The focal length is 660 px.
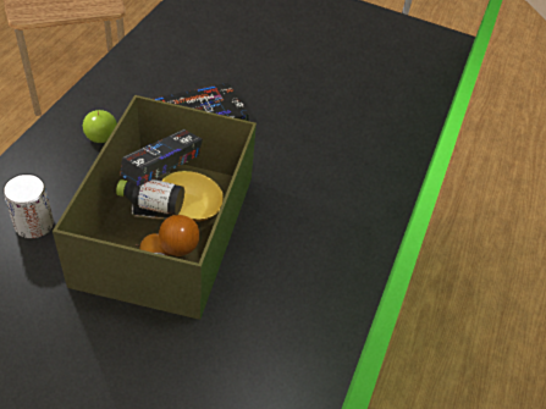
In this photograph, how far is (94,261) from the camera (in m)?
1.188

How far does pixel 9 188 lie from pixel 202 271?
0.422m

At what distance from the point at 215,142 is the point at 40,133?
416mm

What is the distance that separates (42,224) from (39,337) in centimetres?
23.5

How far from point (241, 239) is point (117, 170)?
29.1 centimetres

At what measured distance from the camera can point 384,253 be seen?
4.572 ft

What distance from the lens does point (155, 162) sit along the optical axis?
123.9 cm

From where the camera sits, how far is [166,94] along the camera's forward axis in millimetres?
1667

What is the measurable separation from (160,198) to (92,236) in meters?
0.191

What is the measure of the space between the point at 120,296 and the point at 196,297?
0.514 feet

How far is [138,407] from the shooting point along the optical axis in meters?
1.131

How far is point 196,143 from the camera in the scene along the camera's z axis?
1.337 metres

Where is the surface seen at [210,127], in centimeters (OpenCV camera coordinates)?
(-13.1, -16.2, 140.7)

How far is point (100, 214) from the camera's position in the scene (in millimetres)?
1348

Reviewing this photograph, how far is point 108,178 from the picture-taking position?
52.82 inches

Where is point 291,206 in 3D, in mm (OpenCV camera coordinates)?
(41, 5, 1458)

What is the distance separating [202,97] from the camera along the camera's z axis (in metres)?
1.636

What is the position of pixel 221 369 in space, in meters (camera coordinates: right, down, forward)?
(-0.091, 0.294, 1.189)
